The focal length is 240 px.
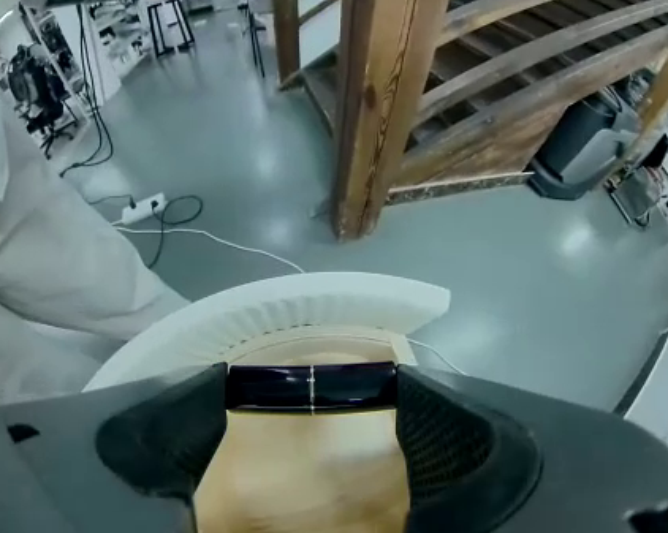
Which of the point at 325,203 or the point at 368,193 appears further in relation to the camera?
the point at 325,203

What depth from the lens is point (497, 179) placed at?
3.653ft

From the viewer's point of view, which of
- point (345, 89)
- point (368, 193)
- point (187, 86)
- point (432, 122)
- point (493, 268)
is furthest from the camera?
point (187, 86)

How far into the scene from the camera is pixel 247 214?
41.11 inches

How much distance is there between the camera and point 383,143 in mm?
558

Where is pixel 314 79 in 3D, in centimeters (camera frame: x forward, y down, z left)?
(132.3, -124.7, 11.0)

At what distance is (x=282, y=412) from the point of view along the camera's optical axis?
8.6 centimetres

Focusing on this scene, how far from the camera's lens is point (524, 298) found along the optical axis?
944mm

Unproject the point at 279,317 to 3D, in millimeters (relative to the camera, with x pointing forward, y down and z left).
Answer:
(152, 33, 35)

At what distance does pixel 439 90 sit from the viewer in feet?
1.72

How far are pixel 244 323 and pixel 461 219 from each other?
3.917ft

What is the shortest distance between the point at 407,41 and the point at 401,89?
10.3 centimetres

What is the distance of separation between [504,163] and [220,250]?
1432mm

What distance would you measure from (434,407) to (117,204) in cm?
164.8

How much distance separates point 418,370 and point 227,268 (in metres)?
0.98

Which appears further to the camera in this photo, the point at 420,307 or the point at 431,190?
the point at 431,190

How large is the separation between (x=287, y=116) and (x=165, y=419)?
1.67 m

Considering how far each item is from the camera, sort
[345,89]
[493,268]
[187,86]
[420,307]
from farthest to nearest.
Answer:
[187,86]
[493,268]
[345,89]
[420,307]

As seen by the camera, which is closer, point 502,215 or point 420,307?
point 420,307

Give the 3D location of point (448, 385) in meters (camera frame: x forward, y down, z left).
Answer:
(0.070, 0.038, -0.037)

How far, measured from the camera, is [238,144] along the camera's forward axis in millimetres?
1235

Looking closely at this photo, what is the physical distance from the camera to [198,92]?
58.88 inches

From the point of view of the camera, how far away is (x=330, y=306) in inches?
5.85
